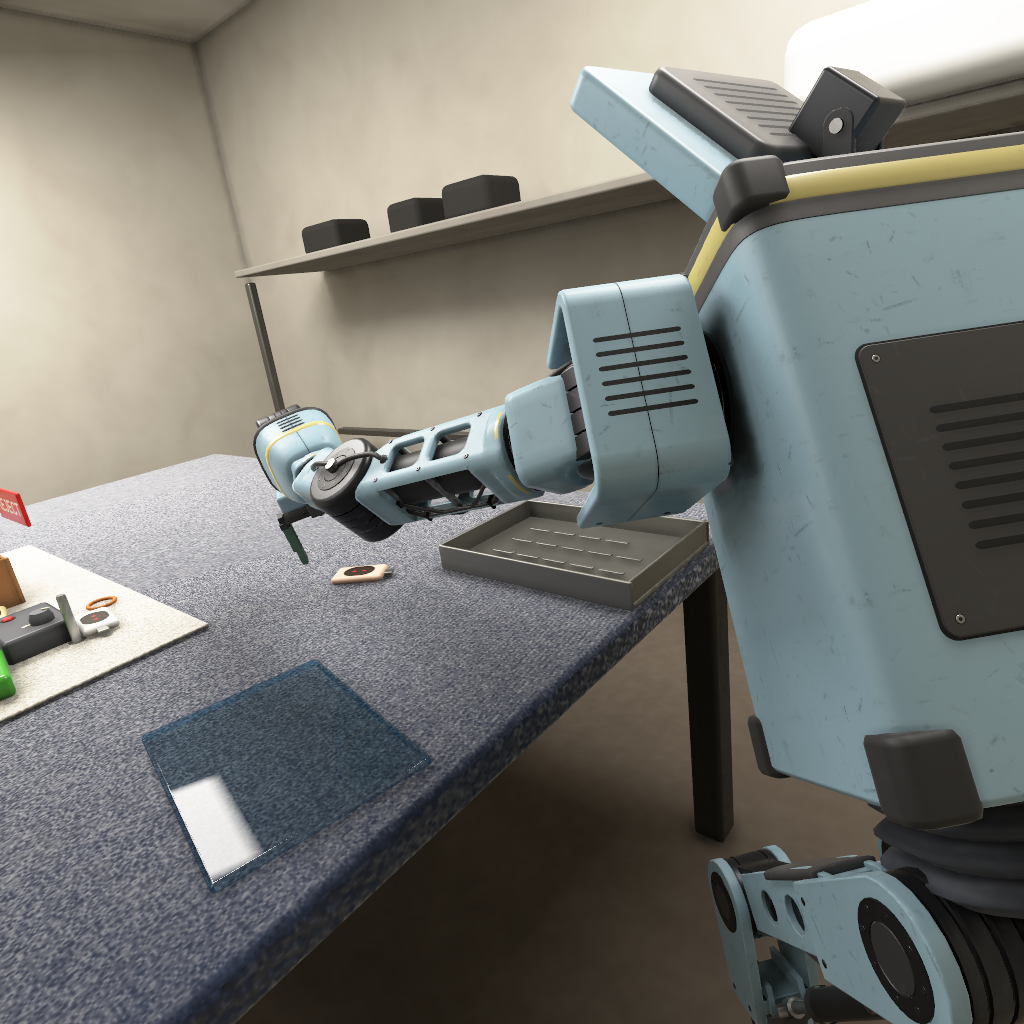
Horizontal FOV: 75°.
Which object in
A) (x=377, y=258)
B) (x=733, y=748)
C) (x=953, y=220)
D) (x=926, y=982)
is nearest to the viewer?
(x=926, y=982)

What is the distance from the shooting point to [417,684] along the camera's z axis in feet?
2.69

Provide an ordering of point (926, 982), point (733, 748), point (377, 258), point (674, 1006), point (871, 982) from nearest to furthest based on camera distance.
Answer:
1. point (926, 982)
2. point (871, 982)
3. point (674, 1006)
4. point (733, 748)
5. point (377, 258)

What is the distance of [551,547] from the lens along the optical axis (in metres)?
1.17

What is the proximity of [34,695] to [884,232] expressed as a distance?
1109mm

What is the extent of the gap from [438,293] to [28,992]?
9.070 ft

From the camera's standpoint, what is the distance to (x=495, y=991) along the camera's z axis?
3.917 feet

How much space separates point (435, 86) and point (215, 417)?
210.3 cm

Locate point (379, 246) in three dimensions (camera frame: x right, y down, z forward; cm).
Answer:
(-48.6, -97.4, 243.1)

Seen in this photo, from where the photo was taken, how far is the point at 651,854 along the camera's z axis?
1431mm

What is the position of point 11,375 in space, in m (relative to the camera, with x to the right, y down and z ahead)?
(-2.253, -0.615, 2.983)

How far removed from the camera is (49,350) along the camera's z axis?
10.117 feet

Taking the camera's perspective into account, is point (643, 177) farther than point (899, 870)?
Yes

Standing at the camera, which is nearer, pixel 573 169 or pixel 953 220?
pixel 953 220

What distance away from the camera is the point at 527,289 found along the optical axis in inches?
103.10

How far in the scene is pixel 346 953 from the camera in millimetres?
1303

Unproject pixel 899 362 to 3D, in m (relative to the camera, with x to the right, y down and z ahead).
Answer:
(0.258, -0.100, 0.442)

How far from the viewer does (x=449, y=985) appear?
1.22 metres

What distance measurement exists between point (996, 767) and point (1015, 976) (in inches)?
6.47

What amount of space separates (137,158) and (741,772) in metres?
3.78

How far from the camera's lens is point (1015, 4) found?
3.734 ft

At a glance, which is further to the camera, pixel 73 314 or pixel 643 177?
pixel 73 314

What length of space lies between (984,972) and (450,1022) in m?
1.02
